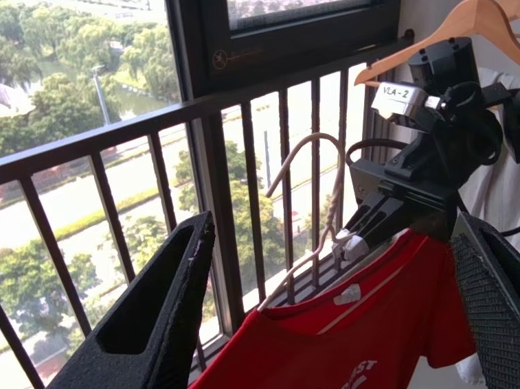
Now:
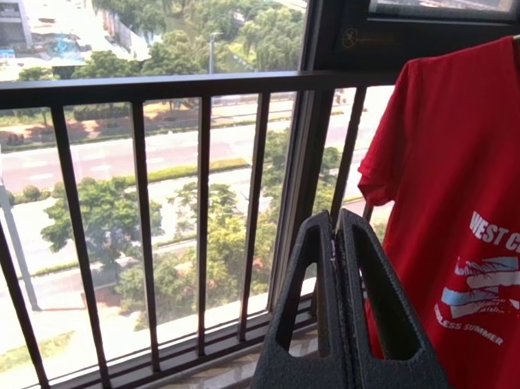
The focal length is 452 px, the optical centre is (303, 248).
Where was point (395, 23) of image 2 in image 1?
[258, 35]
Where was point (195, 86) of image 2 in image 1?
[78, 146]
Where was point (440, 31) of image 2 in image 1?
[302, 31]
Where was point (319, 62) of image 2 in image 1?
[197, 89]
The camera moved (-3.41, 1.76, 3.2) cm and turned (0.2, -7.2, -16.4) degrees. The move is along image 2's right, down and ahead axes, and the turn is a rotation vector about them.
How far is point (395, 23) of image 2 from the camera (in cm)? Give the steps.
Match in image 1: (258, 35)
Lens distortion: small
Without the rotation = (258, 35) rotated by (-0.2, 7.2, 16.4) degrees = (376, 40)
Shift in x = 376 - 395 = -19 px
Pixels from centre = 376 - 303 = 73 px
Depth = (focal length * move right - pixels from centre * move ahead) / shift = (452 * (-3.41) - 73 * 3.2) / (-19) = (-1541.32 - 233.6) / (-19) = -1774.92 / (-19) = 93.4 cm
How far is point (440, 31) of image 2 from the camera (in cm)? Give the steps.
Match in image 1: (302, 31)
Lens distortion: small
Without the rotation = (302, 31) rotated by (-0.2, 7.2, 16.4) degrees = (421, 46)
Shift in x = 421 - 440 = -19 px
Pixels from centre = 421 - 303 = 118 px
Depth = (focal length * move right - pixels from centre * move ahead) / shift = (452 * (-3.41) - 118 * 3.2) / (-19) = (-1541.32 - 377.6) / (-19) = -1918.92 / (-19) = 101.0 cm
